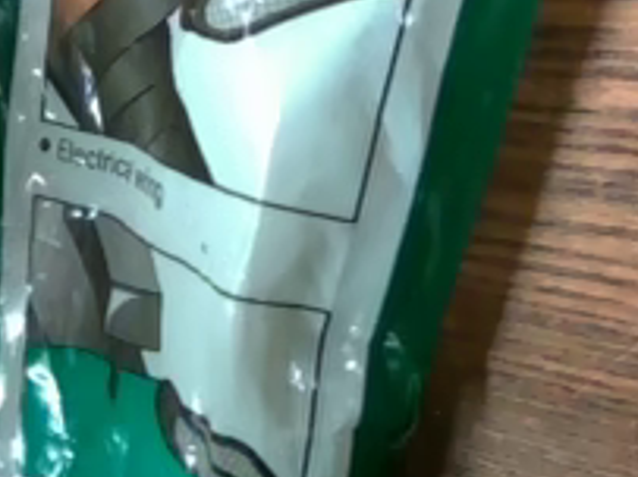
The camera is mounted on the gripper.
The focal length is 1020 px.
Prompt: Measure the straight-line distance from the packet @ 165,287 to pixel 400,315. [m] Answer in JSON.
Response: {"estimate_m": 0.024}

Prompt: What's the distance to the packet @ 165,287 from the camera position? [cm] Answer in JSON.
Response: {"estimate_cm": 10.1}

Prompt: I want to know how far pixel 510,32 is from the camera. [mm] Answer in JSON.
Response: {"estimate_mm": 87}

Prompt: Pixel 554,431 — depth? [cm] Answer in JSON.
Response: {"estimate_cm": 10.3}

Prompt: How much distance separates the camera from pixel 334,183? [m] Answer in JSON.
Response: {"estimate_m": 0.090}

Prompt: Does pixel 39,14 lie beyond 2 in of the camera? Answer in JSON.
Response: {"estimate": true}

